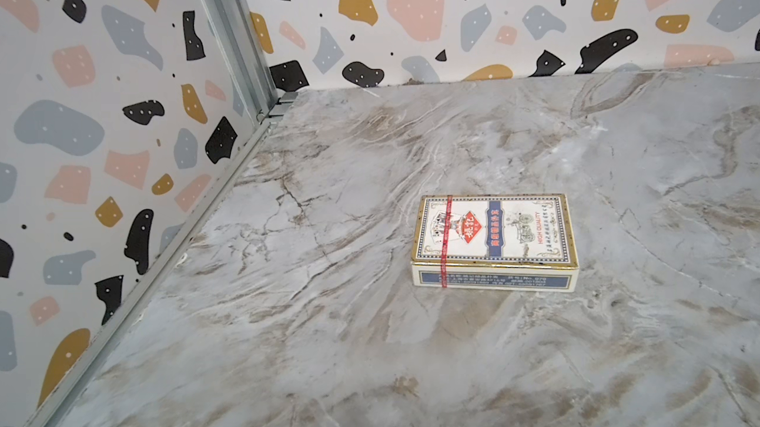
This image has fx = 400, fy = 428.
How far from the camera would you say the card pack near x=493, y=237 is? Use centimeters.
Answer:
22.5 cm.
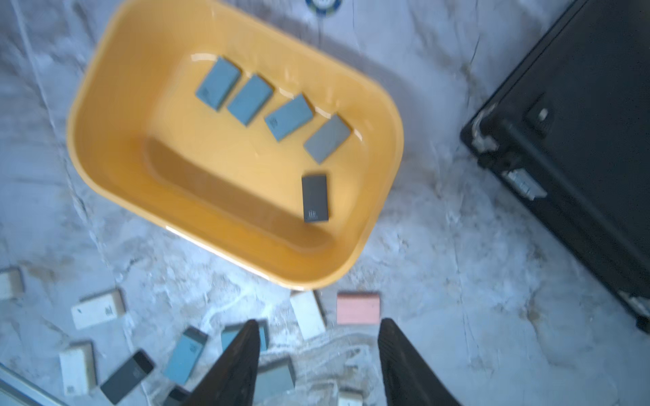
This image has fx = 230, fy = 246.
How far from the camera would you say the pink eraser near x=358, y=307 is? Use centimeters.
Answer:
23.4 cm.
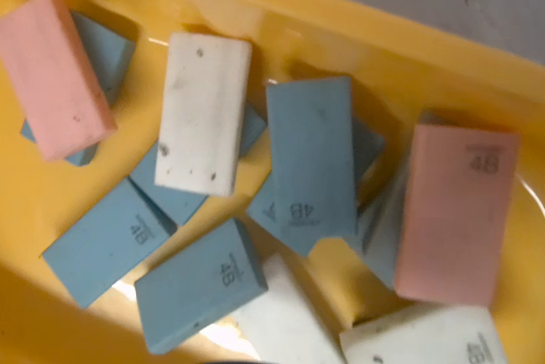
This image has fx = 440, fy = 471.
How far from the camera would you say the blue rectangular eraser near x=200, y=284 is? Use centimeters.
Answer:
14.4 cm.
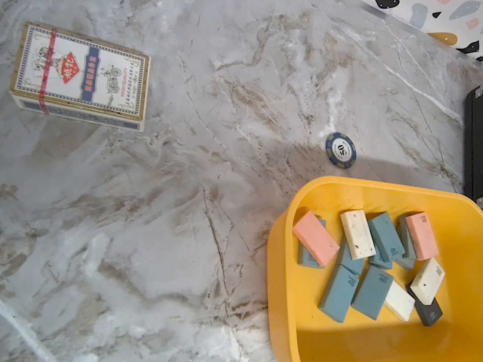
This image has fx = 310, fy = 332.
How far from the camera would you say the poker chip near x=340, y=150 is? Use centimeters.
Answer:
34.1 cm.
